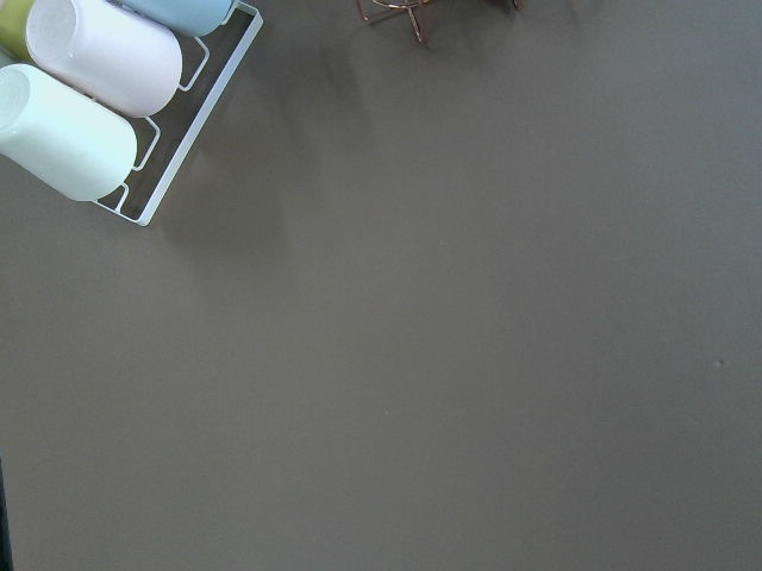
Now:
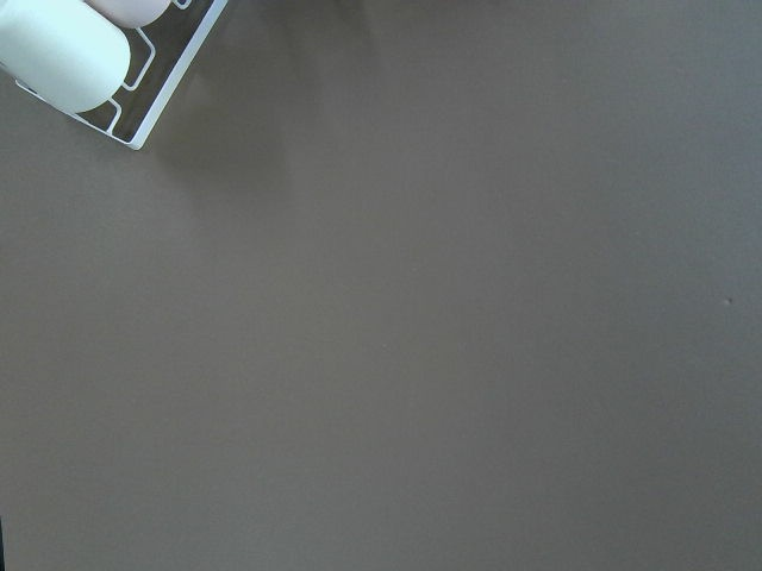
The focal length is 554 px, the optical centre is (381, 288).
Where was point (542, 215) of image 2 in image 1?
[535, 282]
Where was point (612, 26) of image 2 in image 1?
[596, 97]
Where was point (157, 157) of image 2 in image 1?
[164, 232]
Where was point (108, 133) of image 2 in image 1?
[117, 212]
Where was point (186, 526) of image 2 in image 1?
out of view
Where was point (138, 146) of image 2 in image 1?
[146, 223]
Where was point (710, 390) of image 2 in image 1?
[705, 450]
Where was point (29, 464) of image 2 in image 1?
[44, 536]
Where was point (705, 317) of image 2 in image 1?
[697, 378]
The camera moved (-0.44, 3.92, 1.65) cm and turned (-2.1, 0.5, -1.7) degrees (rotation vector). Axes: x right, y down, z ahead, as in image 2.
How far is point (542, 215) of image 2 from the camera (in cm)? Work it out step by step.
In image 1: (535, 282)
Lens distortion: small
Without the rotation = (535, 282) rotated by (2.1, -0.5, 1.7) degrees = (530, 266)
Parallax in y = 266 − 215 = 51 px
Pixels from centre = 266 − 288 = -22 px
Depth = (focal length × move down − pixels from centre × move ahead) ÷ parallax = (554 × 3.92 − (-22) × 1.65) ÷ 51 = (2171.68 − (-36.3)) ÷ 51 = 2207.98 ÷ 51 = 43.3 cm
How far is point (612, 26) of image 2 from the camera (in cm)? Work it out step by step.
In image 1: (596, 97)
Lens distortion: small
Without the rotation = (596, 97) rotated by (2.1, -0.5, 1.7) degrees = (599, 81)
Parallax in y = 81 − 26 = 55 px
Pixels from centre = 81 − 288 = -207 px
Depth = (focal length × move down − pixels from centre × move ahead) ÷ parallax = (554 × 3.92 − (-207) × 1.65) ÷ 55 = (2171.68 − (-341.55)) ÷ 55 = 2513.23 ÷ 55 = 45.7 cm
